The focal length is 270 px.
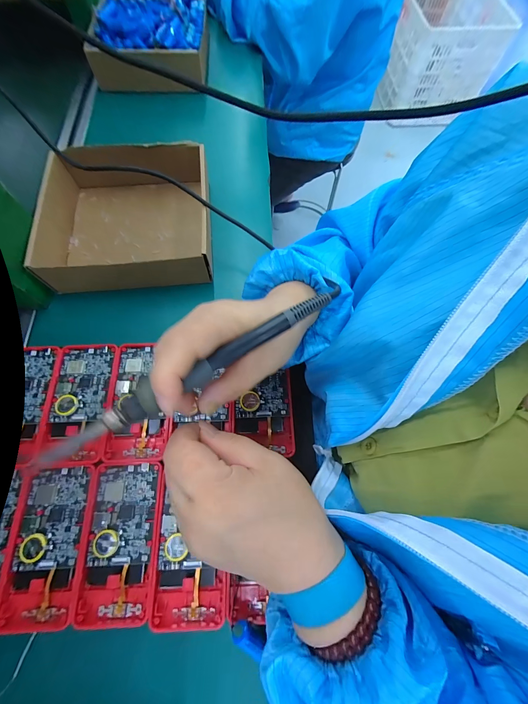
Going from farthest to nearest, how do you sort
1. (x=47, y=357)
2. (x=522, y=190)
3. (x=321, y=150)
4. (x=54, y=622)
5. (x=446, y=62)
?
(x=446, y=62) > (x=321, y=150) > (x=47, y=357) > (x=54, y=622) > (x=522, y=190)

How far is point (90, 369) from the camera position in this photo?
29.8 centimetres

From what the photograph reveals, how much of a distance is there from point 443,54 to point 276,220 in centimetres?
120.3

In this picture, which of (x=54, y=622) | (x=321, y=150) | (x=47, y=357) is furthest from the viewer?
(x=321, y=150)

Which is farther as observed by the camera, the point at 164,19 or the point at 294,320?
the point at 164,19

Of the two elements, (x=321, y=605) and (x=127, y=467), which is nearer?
(x=321, y=605)

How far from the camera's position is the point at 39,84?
58.1 cm

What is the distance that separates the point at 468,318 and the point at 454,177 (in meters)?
0.122

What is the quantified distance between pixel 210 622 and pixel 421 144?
2257 mm

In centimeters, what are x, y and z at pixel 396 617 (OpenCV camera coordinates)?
(7.1, 14.3, 14.8)

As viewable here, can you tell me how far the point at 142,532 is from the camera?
247 millimetres

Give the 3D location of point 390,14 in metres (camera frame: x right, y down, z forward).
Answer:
(0.268, -0.713, 0.579)

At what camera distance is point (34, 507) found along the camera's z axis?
0.252 m

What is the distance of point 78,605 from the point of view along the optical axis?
0.226 meters

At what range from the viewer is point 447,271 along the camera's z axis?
7.04 inches

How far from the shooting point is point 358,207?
0.291 metres

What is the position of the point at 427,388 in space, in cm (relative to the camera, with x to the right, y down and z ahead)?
(9.3, 2.1, 15.6)

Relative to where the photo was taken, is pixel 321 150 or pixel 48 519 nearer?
pixel 48 519

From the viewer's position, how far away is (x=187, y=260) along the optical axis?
31.4cm

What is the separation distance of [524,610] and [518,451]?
66 mm

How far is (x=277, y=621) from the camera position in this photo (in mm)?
178

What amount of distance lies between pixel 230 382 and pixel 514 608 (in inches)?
6.55

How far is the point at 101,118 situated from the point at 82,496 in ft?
2.003
